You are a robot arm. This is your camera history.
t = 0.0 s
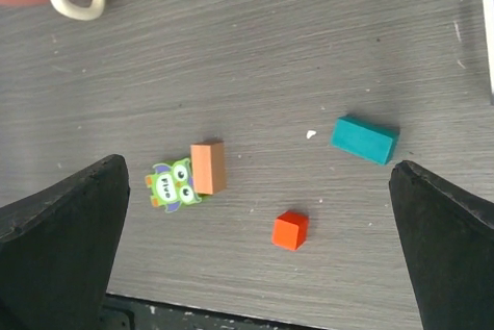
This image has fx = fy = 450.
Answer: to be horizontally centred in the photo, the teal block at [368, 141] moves left.
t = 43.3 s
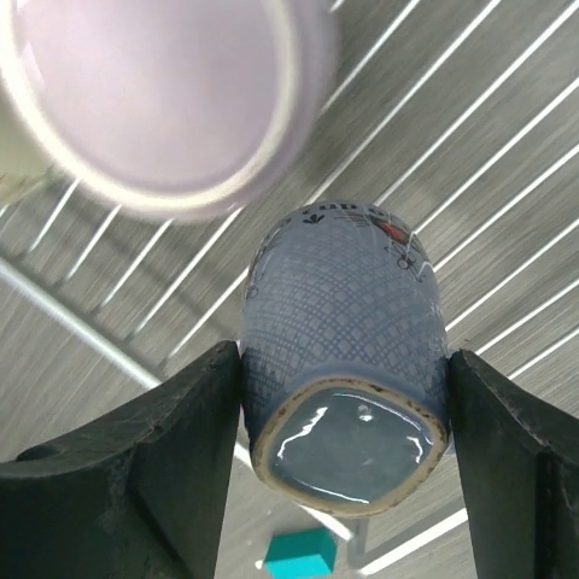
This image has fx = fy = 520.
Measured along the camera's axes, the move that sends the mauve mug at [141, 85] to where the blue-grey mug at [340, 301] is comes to 6 cm right, 6 cm down and 2 cm back.
